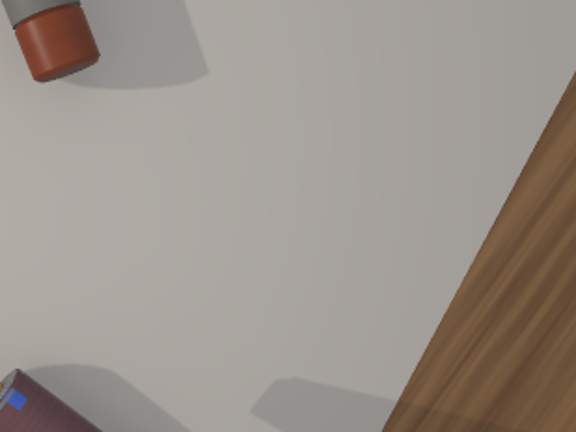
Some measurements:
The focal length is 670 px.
(1) quick check: pixel <137, 10> or pixel <504, 321> closer to cam?
Solution: pixel <137, 10>
(2) Depth-wise, which is further back, pixel <263, 285> or pixel <522, 375>?
Solution: pixel <522, 375>
(3) is pixel <500, 317> more distant from the lens than pixel <38, 315>
Solution: Yes
(4) Now find how far pixel <263, 285> is from pixel <504, 321>. Measure in m. A rough figure will do.
Solution: 0.07
